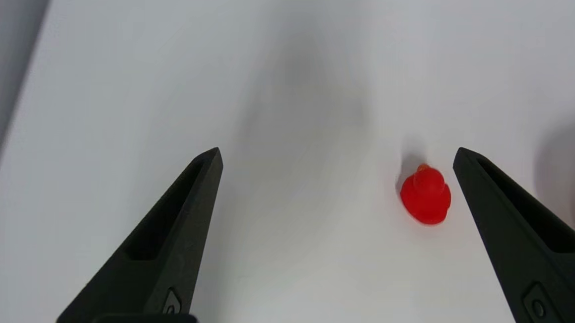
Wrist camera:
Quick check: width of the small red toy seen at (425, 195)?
About 4.7 cm.

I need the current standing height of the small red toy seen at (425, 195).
Its top is 4.3 cm up.

